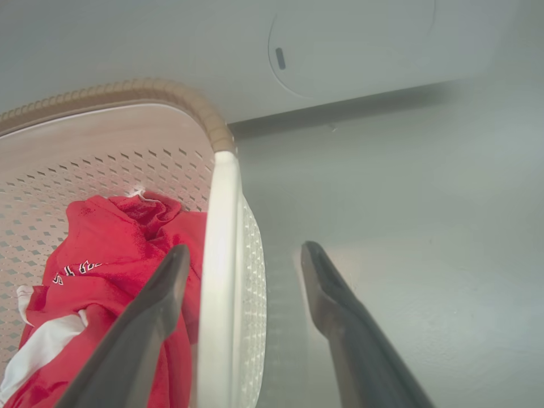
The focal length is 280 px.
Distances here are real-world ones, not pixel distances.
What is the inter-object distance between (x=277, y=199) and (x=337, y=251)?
6.9 centimetres

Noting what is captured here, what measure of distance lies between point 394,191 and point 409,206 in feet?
0.054

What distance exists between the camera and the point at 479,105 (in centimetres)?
23.6

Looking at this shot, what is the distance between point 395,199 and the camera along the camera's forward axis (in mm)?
228

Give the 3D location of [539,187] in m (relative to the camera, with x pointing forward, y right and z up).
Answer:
(0.205, 0.182, 0.011)

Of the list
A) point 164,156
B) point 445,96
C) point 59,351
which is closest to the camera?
point 59,351

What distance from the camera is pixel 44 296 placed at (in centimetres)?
18.9

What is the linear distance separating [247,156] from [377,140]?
11.6 centimetres

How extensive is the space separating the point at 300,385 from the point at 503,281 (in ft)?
0.513

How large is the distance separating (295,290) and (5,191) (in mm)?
232

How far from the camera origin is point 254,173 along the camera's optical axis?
0.885ft

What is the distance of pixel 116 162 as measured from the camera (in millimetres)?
187

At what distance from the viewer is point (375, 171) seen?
0.239m

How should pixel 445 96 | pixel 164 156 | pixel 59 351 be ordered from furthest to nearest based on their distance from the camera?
pixel 445 96
pixel 164 156
pixel 59 351

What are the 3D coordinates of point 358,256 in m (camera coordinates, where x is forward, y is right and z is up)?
(0.221, 0.066, -0.041)

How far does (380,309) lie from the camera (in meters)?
0.205

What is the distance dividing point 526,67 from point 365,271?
201mm

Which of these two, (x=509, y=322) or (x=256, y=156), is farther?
(x=256, y=156)

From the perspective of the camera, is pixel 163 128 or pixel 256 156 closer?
pixel 163 128

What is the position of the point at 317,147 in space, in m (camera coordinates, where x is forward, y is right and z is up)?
(0.260, 0.040, 0.050)

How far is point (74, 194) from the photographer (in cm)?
20.6

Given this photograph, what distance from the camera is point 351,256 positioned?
0.223m

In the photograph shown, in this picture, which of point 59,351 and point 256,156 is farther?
point 256,156
